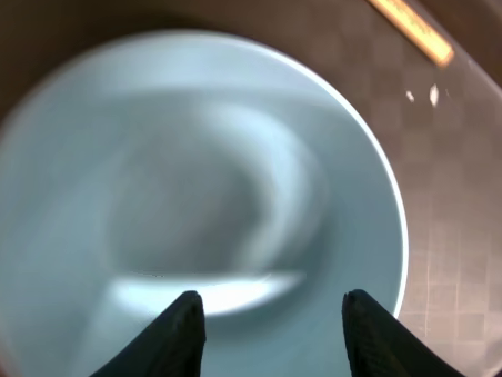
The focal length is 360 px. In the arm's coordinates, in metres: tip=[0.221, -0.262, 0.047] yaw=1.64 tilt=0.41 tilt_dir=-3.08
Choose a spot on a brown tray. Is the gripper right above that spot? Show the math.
Brown tray: pixel (497, 281)
Going straight down, the gripper lands at: (271, 260)
Offset right in the image ≈ 0.094 m
Offset up in the image ≈ -0.009 m
Image right, in the arm's axes = (cos(yaw), sin(yaw)) = (cos(1.64), sin(1.64)) = (-0.069, 0.998)
Image up, in the arm's axes = (-sin(yaw), cos(yaw)) = (-0.998, -0.069)
Move = offset right × image right + offset up × image up = 0.094 × (-0.069, 0.998) + (-0.009) × (-0.998, -0.069) = (0.002, 0.094) m
New position = tip + move = (0.221, -0.262) + (0.002, 0.094) = (0.223, -0.168) m
Length of the move = √(0.002² + 0.094²) = 0.094 m
Lined up (within 0.02 m)? 0.094 ≥ 0.02, so no
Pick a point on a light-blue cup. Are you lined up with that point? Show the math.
Light-blue cup: pixel (186, 171)
Going straight down, the gripper lands at: (271, 260)
Offset right in the image ≈ -0.033 m
Offset up in the image ≈ 0.035 m
Image right, in the arm's axes = (cos(yaw), sin(yaw)) = (cos(1.64), sin(1.64)) = (-0.069, 0.998)
Image up, in the arm's axes = (-sin(yaw), cos(yaw)) = (-0.998, -0.069)
Move = offset right × image right + offset up × image up = -0.033 × (-0.069, 0.998) + 0.035 × (-0.998, -0.069) = (-0.033, -0.035) m
New position = tip + move = (0.221, -0.262) + (-0.033, -0.035) = (0.188, -0.297) m
Length of the move = √((-0.033)² + (-0.035)²) = 0.048 m
Lined up (within 0.02 m)? 0.048 ≥ 0.02, so no
